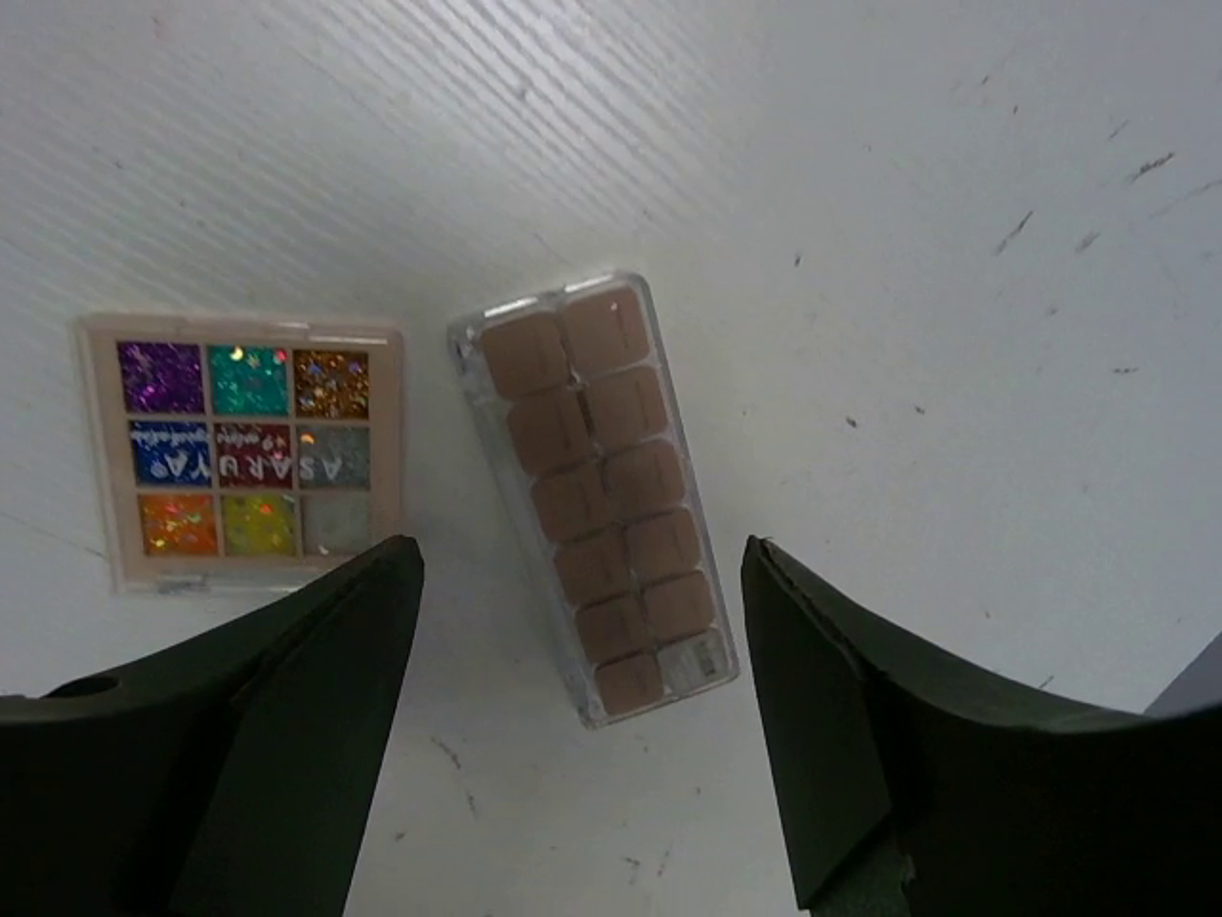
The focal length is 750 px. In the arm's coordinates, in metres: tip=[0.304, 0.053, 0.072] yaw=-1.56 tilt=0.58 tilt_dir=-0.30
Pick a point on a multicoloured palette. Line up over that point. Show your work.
Multicoloured palette: at (249, 434)
Spot straight below the gripper: (550, 470)
Gap right in the picture ≈ -0.074 m
Gap up in the picture ≈ 0.012 m
Picture right, in the arm's axes = (cos(yaw), sin(yaw)) = (cos(-1.56), sin(-1.56)) = (0.011, -1.000)
Picture up, in the arm's axes = (-sin(yaw), cos(yaw)) = (1.000, 0.011)
Move = gap right * picture right + gap up * picture up = -0.074 * (0.011, -1.000) + 0.012 * (1.000, 0.011) = (0.011, 0.074) m
Goal = tip + move = (0.304, 0.053) + (0.011, 0.074) = (0.315, 0.127) m
Distance to move = sqrt(0.011^2 + 0.074^2) = 0.075 m
Lined up already (within 0.02 m)? 0.075 >= 0.02, so no
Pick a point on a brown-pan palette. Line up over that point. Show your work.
Brown-pan palette: at (566, 381)
Spot straight below the gripper: (550, 470)
Gap right in the picture ≈ 0.004 m
Gap up in the picture ≈ 0.024 m
Picture right, in the arm's axes = (cos(yaw), sin(yaw)) = (cos(-1.56), sin(-1.56)) = (0.011, -1.000)
Picture up, in the arm's axes = (-sin(yaw), cos(yaw)) = (1.000, 0.011)
Move = gap right * picture right + gap up * picture up = 0.004 * (0.011, -1.000) + 0.024 * (1.000, 0.011) = (0.024, -0.004) m
Goal = tip + move = (0.304, 0.053) + (0.024, -0.004) = (0.328, 0.049) m
Distance to move = sqrt(0.024^2 + (-0.004)^2) = 0.024 m
Lined up already (within 0.02 m)? 0.024 >= 0.02, so no
